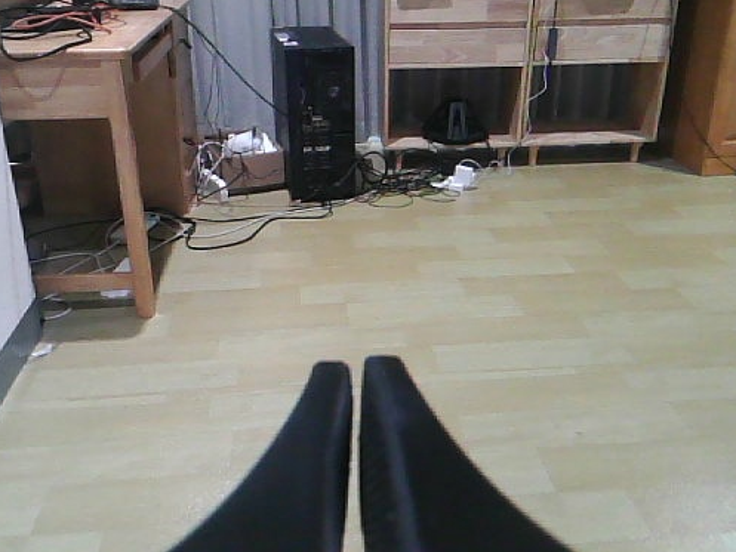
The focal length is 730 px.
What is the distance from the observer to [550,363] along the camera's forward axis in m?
1.788

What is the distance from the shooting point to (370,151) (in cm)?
321.7

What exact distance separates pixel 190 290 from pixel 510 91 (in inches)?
66.67

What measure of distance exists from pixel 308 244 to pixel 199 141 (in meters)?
0.776

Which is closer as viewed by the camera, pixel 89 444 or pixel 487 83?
pixel 89 444

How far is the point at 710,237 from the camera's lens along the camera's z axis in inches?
96.88

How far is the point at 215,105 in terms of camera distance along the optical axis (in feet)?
10.458

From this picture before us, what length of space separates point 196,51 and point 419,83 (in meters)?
0.979

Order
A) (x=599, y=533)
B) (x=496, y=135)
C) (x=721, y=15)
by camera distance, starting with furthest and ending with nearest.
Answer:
(x=496, y=135)
(x=721, y=15)
(x=599, y=533)

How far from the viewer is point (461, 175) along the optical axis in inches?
113.37

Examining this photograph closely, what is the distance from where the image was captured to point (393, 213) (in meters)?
2.658

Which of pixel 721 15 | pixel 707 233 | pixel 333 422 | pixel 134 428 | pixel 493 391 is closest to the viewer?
pixel 333 422

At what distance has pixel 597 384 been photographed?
67.65 inches

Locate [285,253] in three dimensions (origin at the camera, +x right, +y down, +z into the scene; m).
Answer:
(-0.266, -0.070, 2.349)

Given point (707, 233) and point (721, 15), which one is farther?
point (721, 15)

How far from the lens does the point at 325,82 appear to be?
2.551m

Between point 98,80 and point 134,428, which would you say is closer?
point 134,428

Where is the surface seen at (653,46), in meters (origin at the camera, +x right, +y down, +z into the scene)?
(1.137, -0.915, 2.909)

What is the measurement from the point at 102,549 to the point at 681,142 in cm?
277.1

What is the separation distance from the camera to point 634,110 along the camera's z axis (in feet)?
10.678

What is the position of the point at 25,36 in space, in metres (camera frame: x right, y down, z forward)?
(-0.836, -0.587, 1.761)

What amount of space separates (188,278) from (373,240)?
620 millimetres

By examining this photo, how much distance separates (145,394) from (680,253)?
1.666 metres
